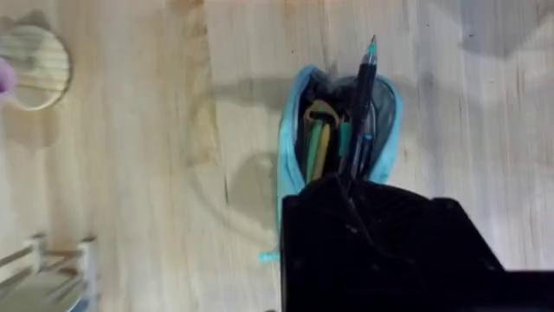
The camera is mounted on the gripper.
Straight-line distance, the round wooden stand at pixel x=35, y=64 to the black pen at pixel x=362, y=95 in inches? About 15.6 inches.
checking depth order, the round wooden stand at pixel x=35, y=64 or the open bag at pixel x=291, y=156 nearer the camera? The open bag.
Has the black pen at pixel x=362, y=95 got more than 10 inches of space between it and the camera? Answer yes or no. No.
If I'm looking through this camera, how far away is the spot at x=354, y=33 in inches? About 13.9 inches.
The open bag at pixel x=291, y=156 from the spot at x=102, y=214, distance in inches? About 10.6 inches.
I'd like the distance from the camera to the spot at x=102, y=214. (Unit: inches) About 15.4 inches.
